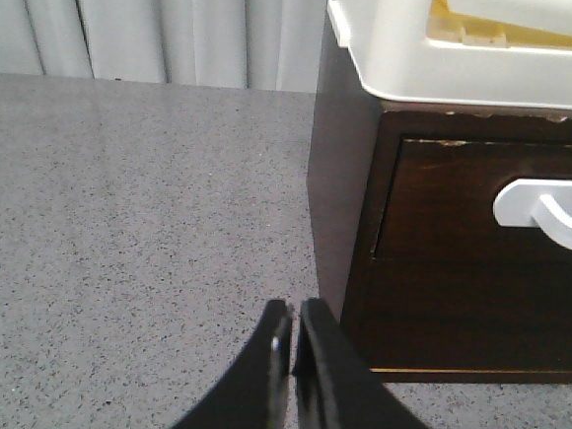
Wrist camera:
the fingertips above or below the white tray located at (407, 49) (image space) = below
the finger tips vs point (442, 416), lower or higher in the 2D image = higher
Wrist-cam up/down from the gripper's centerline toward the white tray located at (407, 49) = up
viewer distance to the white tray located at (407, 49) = 0.218 m
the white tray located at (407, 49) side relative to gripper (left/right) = right
